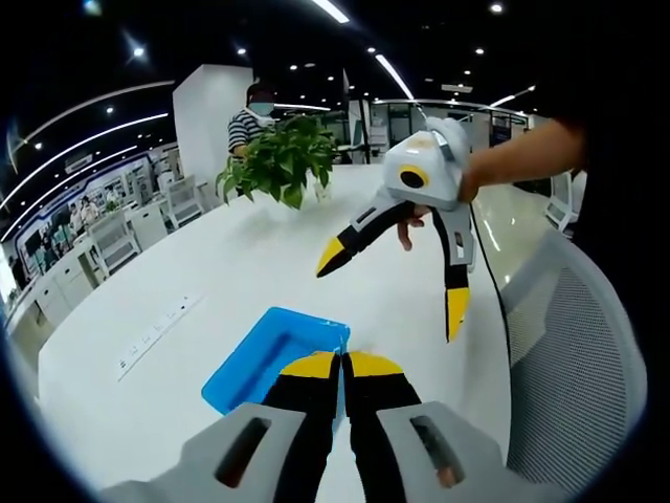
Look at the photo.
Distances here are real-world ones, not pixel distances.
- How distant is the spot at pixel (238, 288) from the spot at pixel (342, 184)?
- 84.4 centimeters
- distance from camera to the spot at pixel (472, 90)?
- 369.8 centimeters
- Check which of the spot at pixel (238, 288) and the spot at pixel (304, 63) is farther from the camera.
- the spot at pixel (304, 63)
